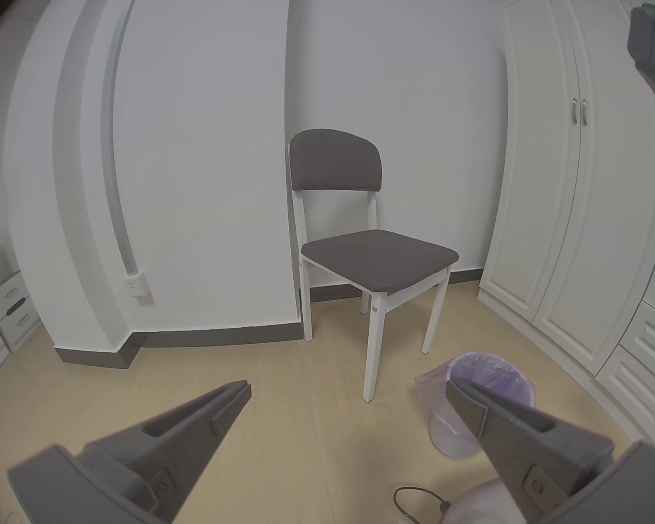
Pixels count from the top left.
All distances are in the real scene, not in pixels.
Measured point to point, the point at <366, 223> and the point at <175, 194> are 81.4 centimeters apart.
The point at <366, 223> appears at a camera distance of 103.8 centimeters.
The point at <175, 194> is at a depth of 60.8 centimeters.
